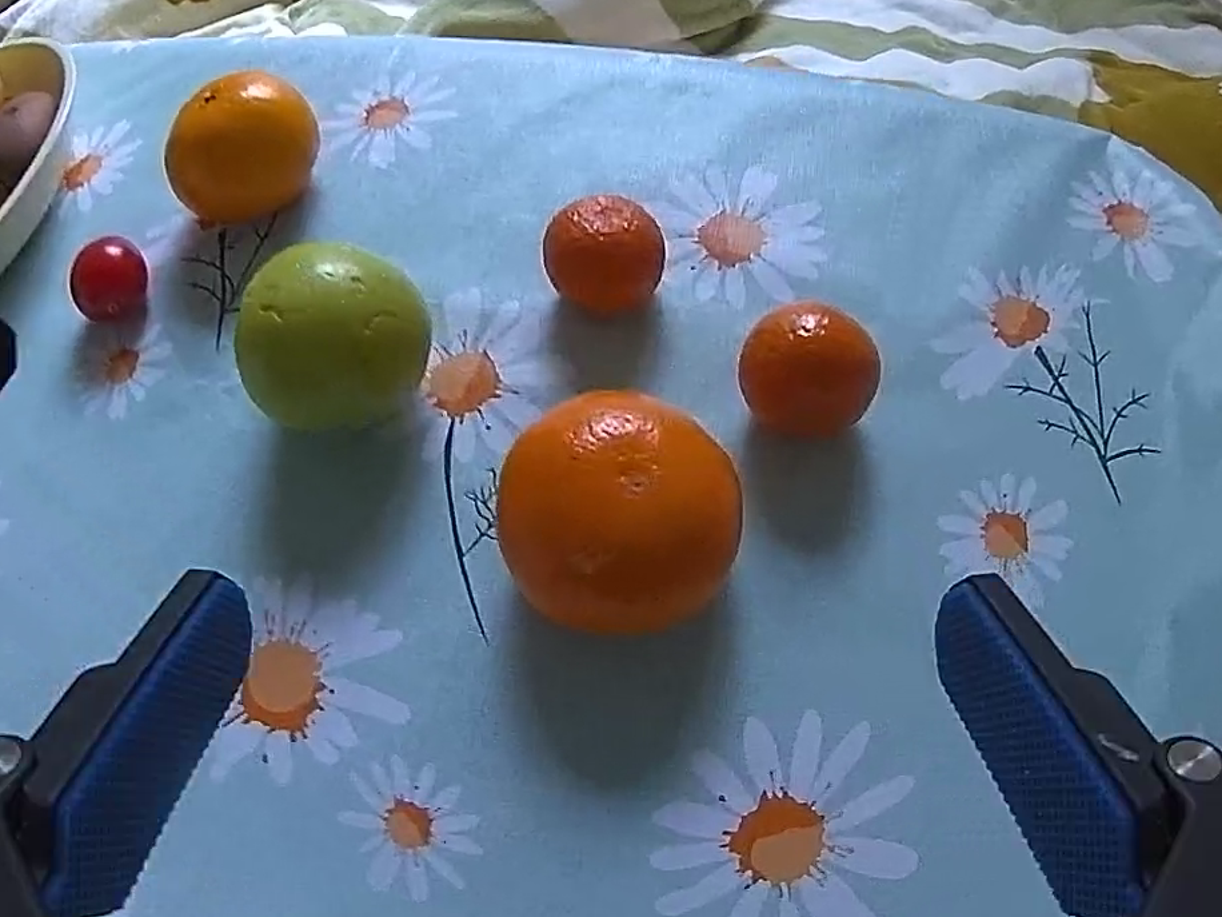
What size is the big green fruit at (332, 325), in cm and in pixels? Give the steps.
Actual size ≈ 5.0 cm
Edge pixels: (332, 243), (332, 427)
Size in pixels = 427 - 243 = 184 px
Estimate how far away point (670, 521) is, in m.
0.172
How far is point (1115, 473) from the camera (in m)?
0.207
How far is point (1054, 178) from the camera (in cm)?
26.8
